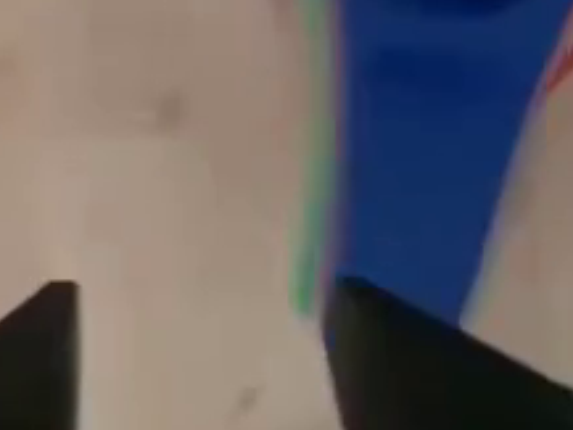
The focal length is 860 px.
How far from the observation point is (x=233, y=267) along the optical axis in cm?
26.0

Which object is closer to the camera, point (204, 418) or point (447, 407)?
point (447, 407)

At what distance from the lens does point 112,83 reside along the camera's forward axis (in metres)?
0.250

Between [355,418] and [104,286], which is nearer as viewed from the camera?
[355,418]

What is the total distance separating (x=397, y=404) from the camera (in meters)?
0.089

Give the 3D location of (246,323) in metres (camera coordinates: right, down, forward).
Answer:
(-0.013, 0.033, 0.263)

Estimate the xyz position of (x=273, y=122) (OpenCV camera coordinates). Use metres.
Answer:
(-0.005, -0.027, 0.250)

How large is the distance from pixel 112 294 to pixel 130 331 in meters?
0.013

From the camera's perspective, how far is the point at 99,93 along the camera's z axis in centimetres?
25.1

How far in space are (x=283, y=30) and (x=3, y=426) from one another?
0.194m

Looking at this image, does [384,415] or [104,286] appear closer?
[384,415]

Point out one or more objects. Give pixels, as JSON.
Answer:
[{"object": "stacked handles", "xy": [426, 172]}]

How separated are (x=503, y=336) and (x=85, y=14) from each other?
153 mm

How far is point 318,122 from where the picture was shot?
250 millimetres

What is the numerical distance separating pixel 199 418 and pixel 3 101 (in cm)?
11.6

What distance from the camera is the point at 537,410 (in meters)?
0.075

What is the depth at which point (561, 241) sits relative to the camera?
0.253 meters

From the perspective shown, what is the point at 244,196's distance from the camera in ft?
0.838
